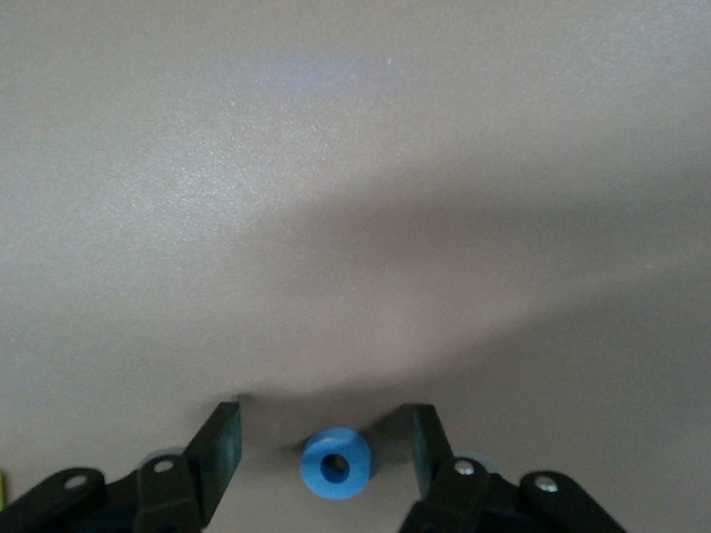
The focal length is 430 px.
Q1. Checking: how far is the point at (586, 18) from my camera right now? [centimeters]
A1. The depth at the point at (586, 18) is 13.2 cm.

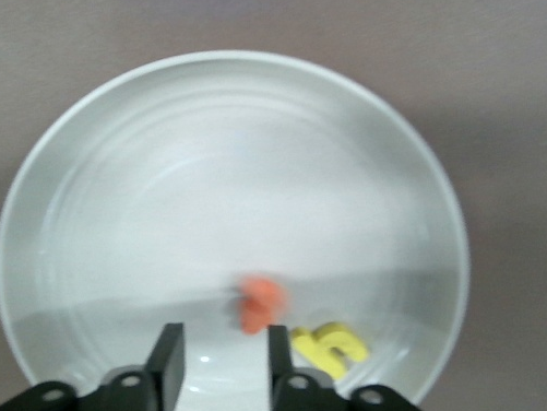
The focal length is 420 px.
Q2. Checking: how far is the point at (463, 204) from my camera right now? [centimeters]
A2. The depth at the point at (463, 204) is 19.9 cm.

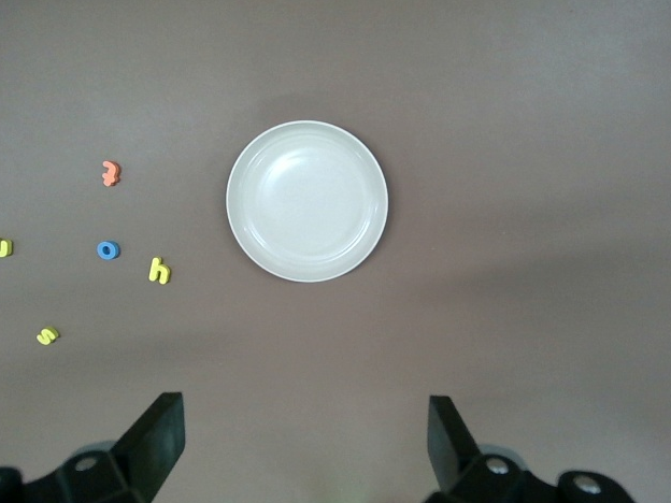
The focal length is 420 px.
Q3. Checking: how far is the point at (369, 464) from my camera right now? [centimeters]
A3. The depth at the point at (369, 464) is 62.2 cm.

